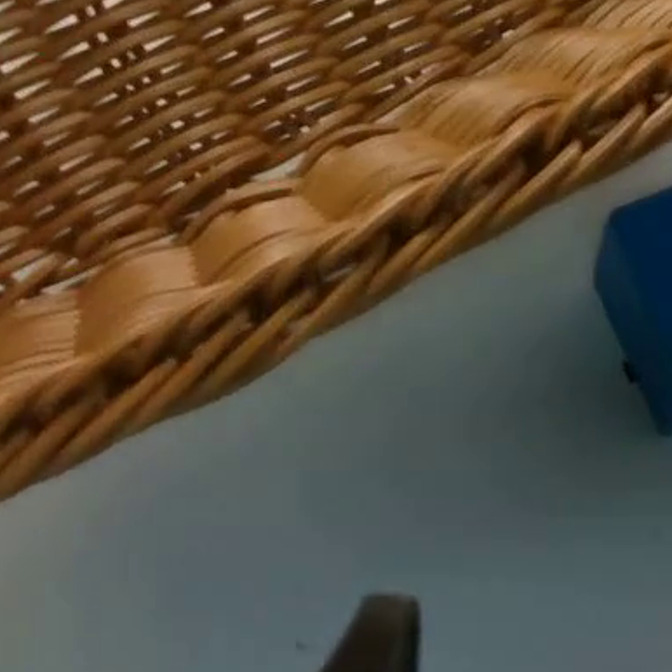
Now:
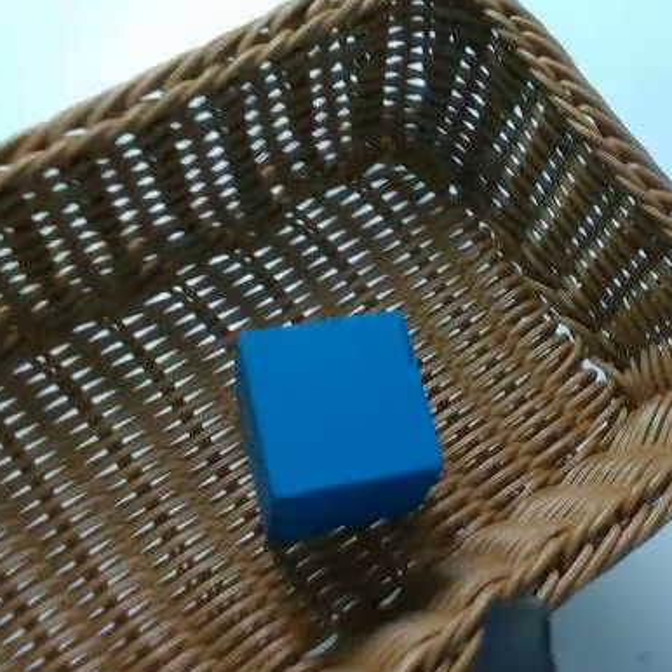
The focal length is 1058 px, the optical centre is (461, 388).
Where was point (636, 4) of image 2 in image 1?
out of view
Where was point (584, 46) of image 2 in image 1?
out of view
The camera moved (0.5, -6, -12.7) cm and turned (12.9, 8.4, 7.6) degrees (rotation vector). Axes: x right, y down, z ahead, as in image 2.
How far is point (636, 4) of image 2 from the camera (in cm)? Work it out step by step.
In image 1: out of view, so can't triangulate
Depth by eye ≈ 58.3 cm
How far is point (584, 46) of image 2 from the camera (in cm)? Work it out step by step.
In image 1: out of view, so can't triangulate
Depth by eye ≈ 56.9 cm
